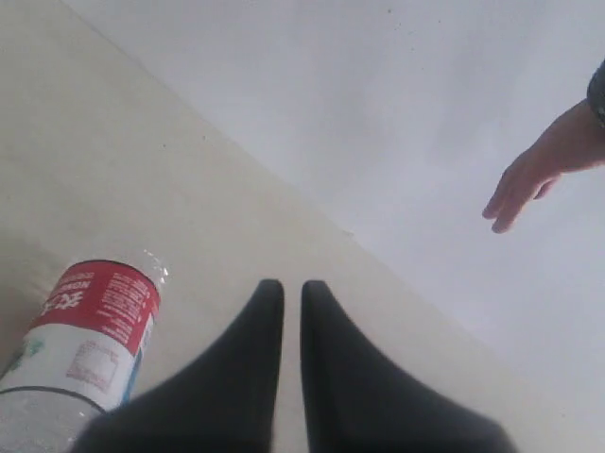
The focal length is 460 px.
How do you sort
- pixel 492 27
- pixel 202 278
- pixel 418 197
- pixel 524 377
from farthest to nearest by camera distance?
pixel 524 377 > pixel 418 197 > pixel 492 27 > pixel 202 278

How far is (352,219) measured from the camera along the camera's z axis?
2.641 ft

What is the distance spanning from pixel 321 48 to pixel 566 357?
0.90 metres

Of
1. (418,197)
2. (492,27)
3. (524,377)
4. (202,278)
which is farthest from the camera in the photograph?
(524,377)

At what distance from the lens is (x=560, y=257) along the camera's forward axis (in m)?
0.88

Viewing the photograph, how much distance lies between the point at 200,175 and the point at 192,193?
0.157 ft

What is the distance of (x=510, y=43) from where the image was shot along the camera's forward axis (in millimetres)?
649

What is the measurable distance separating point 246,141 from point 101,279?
0.44 meters

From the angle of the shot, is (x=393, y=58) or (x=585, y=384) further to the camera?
(x=585, y=384)

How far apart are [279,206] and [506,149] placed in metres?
0.37

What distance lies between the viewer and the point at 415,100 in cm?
68.6

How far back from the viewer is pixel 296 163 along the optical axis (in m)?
0.73

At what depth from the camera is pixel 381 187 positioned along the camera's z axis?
769 mm

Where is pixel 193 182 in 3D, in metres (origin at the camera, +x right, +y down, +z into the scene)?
(-0.126, -0.026, 0.545)

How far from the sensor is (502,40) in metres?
0.65

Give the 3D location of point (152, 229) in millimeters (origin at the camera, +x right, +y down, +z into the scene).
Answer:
(-138, 23, 436)

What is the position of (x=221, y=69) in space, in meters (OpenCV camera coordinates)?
(-0.108, -0.186, 0.640)

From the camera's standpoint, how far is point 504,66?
2.185ft

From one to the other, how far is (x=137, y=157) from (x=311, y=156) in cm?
30.0

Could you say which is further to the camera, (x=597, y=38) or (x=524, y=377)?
(x=524, y=377)

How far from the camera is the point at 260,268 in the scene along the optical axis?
0.53 metres

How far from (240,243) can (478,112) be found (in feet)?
1.38

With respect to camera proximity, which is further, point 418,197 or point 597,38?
point 418,197
